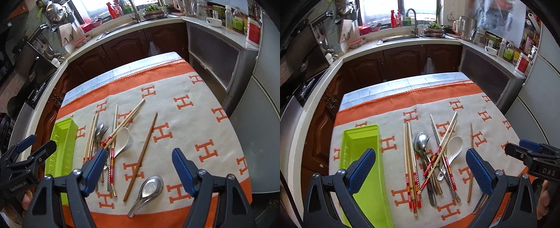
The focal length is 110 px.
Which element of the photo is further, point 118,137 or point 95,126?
point 95,126

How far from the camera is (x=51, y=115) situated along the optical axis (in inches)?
21.55

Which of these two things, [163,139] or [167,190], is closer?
[167,190]

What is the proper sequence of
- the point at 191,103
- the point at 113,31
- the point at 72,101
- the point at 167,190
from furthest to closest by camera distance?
the point at 113,31 → the point at 72,101 → the point at 191,103 → the point at 167,190

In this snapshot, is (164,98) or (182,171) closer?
(182,171)

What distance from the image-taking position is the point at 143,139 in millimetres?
269

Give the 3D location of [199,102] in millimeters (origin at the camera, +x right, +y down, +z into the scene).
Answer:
(169, -35, 280)

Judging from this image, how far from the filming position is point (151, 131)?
0.274m

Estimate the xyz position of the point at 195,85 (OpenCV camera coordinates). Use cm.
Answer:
(17.9, -9.3, 31.7)

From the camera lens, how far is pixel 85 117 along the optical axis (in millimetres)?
379

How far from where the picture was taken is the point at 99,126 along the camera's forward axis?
31.8 cm

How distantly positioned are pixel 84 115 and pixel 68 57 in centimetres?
89.2

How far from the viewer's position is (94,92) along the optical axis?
45.0cm

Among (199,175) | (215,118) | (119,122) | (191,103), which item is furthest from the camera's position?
(119,122)

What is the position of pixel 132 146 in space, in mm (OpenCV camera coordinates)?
(-19, 81, 266)

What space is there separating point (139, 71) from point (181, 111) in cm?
26.0

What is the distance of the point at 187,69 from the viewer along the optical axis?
1.214 ft

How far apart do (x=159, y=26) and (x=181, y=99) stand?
77.1 centimetres

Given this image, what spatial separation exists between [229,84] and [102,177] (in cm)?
72.2

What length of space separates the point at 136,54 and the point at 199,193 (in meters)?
1.012

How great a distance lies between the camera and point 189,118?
0.264 m

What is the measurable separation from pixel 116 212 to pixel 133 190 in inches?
3.01

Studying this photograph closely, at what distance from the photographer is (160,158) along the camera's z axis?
23.1cm
